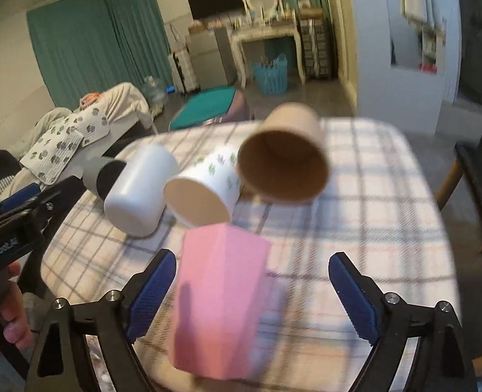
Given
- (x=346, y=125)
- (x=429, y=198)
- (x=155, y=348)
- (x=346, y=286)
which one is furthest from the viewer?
(x=346, y=125)

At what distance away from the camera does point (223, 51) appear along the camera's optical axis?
7.127ft

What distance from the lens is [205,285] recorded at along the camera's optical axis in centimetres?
10.8

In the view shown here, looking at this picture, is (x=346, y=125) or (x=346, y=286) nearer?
(x=346, y=286)

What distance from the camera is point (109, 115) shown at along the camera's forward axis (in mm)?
1256

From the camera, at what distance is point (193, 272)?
0.383 ft

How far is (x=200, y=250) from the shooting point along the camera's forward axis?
12.2 cm

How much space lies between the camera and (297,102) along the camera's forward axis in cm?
166.6

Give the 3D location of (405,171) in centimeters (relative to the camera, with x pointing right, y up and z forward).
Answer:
(20.2, 3.0, 20.3)

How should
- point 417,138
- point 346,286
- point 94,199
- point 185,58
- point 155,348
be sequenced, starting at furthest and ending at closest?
point 185,58, point 417,138, point 94,199, point 155,348, point 346,286

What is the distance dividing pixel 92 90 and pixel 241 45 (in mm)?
2251

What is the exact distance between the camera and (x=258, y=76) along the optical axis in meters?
1.77

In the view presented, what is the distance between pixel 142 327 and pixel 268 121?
191 mm

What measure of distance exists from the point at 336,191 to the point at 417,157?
1.14 m

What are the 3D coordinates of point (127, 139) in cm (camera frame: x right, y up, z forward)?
(-107.1, 52.0, 175.4)

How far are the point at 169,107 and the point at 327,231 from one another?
8.958 ft

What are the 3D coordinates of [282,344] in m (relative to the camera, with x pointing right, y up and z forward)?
(0.028, -0.107, 0.124)

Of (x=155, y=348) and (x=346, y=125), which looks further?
(x=346, y=125)

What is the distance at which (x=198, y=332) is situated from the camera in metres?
0.10

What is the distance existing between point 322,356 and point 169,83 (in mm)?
3670

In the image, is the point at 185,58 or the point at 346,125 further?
the point at 185,58

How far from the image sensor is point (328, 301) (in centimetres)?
13.7

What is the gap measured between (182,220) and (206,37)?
8.560ft
